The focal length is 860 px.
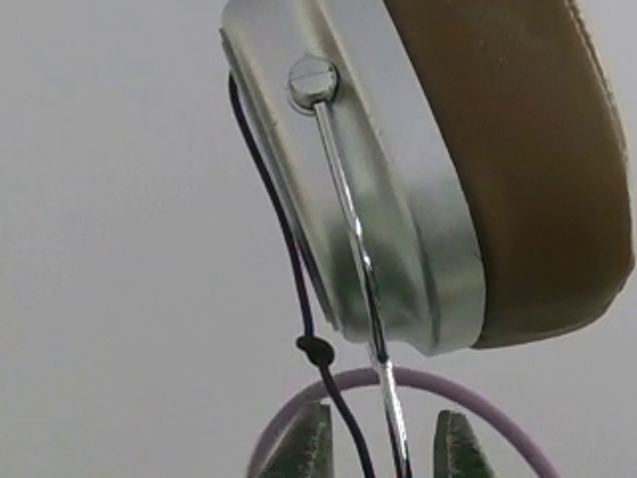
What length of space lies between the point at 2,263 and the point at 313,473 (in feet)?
2.155

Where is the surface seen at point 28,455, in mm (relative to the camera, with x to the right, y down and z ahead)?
(-234, 178, 727)

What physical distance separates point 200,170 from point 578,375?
34.5cm

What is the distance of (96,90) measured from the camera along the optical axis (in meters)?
0.705

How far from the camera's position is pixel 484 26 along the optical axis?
111mm

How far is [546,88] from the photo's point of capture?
108 mm

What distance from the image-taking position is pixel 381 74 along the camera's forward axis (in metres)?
0.112

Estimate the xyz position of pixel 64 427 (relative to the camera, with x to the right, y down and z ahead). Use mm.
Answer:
(-204, 155, 724)

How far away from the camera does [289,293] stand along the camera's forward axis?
27.91 inches

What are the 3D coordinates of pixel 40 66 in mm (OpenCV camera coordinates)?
(-208, -130, 706)

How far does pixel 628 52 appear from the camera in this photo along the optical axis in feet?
2.155

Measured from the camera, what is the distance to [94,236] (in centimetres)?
71.2

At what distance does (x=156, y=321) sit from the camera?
715mm

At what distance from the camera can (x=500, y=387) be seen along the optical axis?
68.0 centimetres
